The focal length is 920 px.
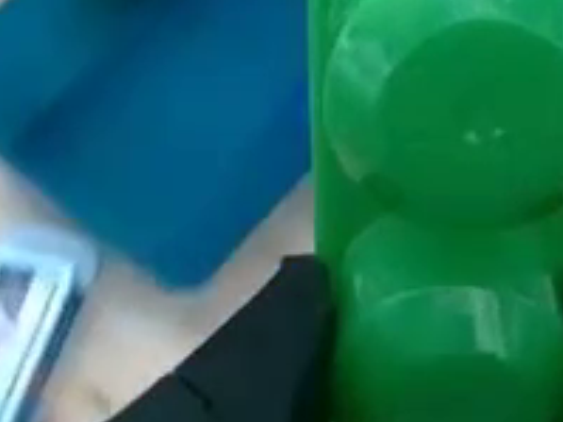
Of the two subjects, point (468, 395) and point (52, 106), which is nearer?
point (468, 395)

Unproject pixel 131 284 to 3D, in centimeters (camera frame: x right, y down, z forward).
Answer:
(-7.3, 3.6, 46.9)

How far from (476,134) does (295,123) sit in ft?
1.187

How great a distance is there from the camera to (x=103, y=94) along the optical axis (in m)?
0.542

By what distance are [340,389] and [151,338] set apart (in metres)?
0.366

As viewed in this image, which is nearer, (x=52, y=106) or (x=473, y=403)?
(x=473, y=403)

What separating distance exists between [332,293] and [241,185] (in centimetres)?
33.8

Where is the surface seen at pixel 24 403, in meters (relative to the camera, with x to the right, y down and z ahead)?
(-0.116, 0.087, 0.437)

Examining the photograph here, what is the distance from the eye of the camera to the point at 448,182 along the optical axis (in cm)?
8.5

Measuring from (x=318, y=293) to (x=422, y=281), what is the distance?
0.46 inches

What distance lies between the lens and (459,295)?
0.088 meters

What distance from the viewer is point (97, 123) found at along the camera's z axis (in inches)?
20.97

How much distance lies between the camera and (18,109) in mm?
537

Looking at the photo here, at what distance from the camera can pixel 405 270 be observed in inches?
3.60

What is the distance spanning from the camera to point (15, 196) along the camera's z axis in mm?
520

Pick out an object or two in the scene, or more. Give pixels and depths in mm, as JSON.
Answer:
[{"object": "green brick", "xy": [465, 168], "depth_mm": 84}]

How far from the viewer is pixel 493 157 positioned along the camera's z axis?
3.29 inches
